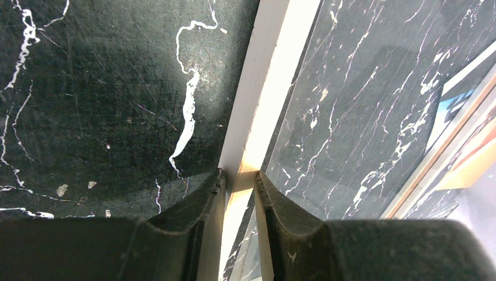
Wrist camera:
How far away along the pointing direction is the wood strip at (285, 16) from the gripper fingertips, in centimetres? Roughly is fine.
3 centimetres.
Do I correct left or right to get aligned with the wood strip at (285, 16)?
Right.
